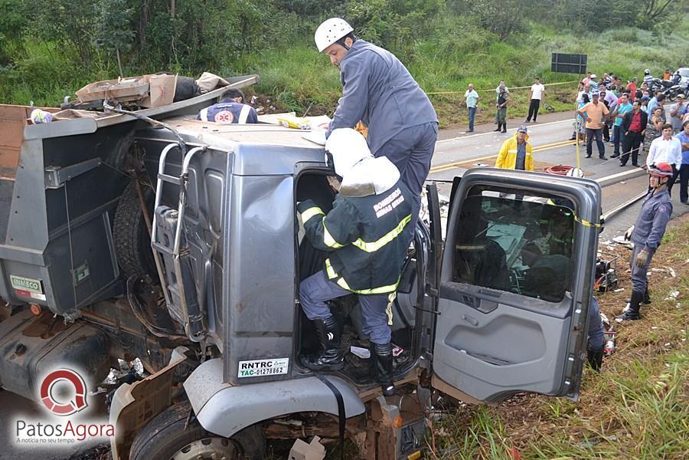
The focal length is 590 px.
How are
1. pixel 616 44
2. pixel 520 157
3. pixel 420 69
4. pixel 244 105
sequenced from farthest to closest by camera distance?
pixel 616 44 → pixel 420 69 → pixel 520 157 → pixel 244 105

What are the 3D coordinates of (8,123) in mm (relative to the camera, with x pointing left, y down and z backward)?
(2364, -750, -4117)

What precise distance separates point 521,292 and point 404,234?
0.78 metres

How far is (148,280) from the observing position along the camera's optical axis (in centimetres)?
413

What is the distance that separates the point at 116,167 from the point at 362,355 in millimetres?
2118

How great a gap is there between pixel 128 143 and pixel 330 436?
7.69 feet

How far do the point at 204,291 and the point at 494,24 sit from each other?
110ft

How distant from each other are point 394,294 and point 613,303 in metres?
4.46

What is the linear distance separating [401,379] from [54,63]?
1482cm

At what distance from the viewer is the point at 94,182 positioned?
3.89 meters

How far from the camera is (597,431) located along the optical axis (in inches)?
128

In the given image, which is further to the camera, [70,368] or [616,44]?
[616,44]

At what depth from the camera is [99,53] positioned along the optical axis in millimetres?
15750

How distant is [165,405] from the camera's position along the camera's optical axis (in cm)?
324

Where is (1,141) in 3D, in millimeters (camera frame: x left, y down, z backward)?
(2335, -603, -3994)

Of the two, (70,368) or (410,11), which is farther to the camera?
(410,11)

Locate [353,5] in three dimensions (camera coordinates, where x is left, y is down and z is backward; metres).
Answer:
(-0.36, -9.25, -24.22)

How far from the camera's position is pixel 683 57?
130ft

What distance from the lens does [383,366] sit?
3.29m

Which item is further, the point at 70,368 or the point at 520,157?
the point at 520,157

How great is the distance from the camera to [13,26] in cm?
1477

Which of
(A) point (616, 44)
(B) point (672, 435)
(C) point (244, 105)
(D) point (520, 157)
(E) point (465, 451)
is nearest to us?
(B) point (672, 435)

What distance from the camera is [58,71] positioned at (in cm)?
1483
